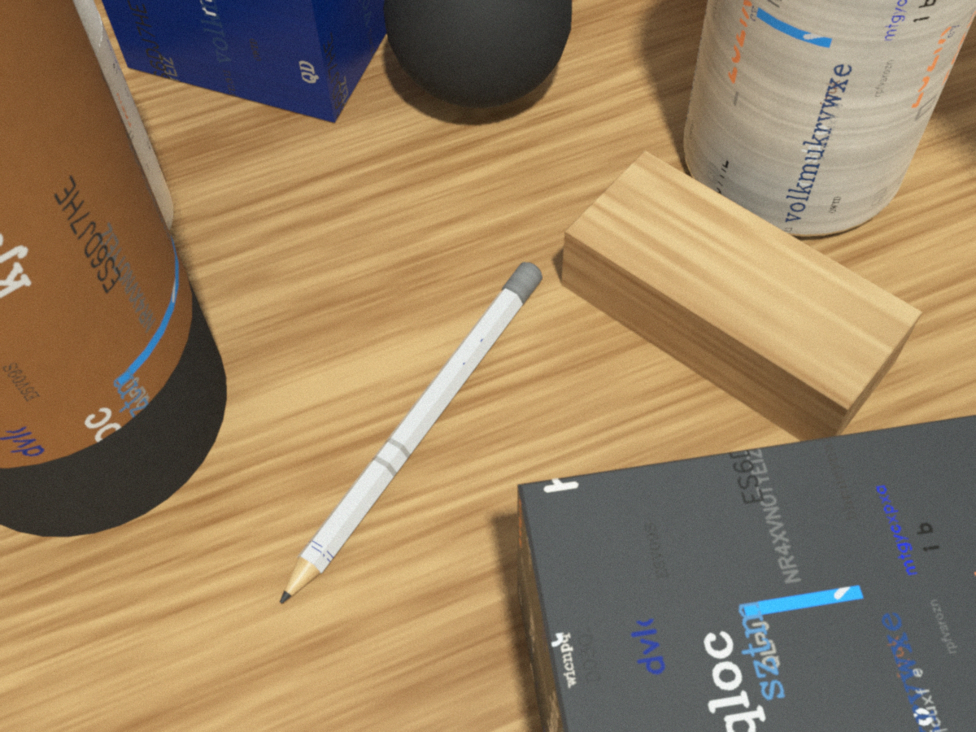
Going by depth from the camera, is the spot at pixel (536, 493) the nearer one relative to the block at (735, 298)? yes
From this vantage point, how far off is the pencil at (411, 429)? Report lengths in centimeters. 29.9 centimetres
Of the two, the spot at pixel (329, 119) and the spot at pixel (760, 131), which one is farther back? the spot at pixel (329, 119)
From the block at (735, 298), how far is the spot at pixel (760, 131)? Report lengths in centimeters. 4.6 centimetres
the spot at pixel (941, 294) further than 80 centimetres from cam no
